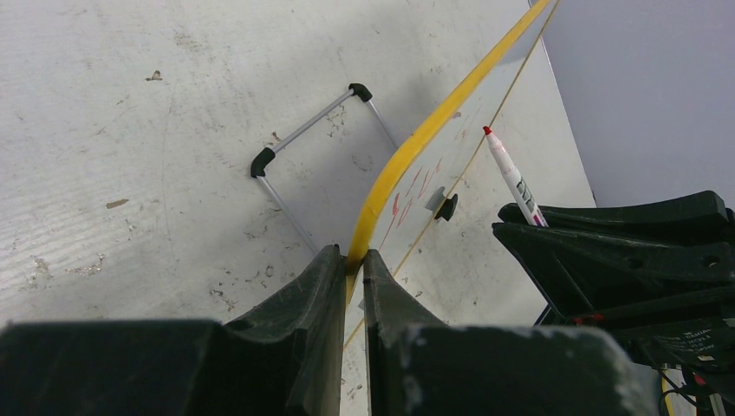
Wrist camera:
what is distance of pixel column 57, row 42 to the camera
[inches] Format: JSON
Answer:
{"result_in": 9.0}
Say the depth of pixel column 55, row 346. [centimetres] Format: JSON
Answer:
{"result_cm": 3.3}
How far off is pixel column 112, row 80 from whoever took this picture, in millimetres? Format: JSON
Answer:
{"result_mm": 243}
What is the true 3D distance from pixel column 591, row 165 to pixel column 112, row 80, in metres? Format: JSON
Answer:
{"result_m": 0.828}
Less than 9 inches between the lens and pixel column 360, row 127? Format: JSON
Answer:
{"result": false}
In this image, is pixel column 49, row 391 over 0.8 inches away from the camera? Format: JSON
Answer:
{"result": true}
